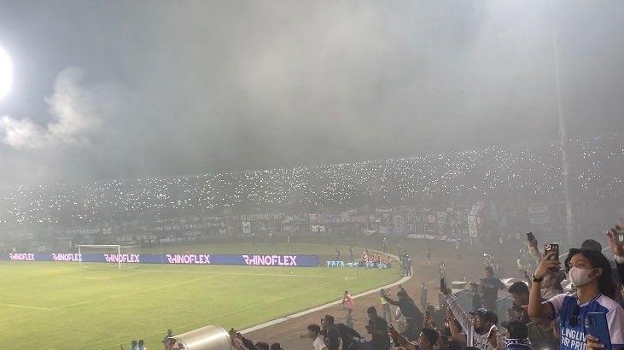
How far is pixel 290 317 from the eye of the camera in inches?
951

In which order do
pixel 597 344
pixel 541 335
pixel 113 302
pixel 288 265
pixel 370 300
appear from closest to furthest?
pixel 597 344, pixel 541 335, pixel 370 300, pixel 113 302, pixel 288 265

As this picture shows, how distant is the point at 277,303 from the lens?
28.1m

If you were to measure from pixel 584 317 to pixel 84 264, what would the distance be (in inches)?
2483

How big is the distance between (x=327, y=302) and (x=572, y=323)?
23781 millimetres

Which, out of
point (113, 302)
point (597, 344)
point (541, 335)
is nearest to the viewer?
point (597, 344)

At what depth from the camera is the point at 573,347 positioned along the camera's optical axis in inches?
172

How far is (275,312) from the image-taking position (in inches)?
1018

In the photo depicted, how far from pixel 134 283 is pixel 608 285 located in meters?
40.4

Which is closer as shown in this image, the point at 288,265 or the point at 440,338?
the point at 440,338

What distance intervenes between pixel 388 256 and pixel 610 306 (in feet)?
140

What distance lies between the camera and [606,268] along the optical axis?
434cm

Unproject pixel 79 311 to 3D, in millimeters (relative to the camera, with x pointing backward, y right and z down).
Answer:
(-29920, -13384, 7870)

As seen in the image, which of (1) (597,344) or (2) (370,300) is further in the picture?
(2) (370,300)

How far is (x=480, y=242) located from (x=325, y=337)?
3651cm

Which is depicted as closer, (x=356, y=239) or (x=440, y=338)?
(x=440, y=338)

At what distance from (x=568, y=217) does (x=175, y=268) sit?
117 ft

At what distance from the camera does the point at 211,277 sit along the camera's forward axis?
134 feet

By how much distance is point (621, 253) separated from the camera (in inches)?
176

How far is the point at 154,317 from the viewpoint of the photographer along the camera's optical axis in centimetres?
2674

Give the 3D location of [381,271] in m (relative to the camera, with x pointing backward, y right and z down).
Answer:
(-38.72, 5.33, 7.32)

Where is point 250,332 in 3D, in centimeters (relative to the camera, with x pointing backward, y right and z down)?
(-2168, -259, 666)

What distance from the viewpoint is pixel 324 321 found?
923 centimetres
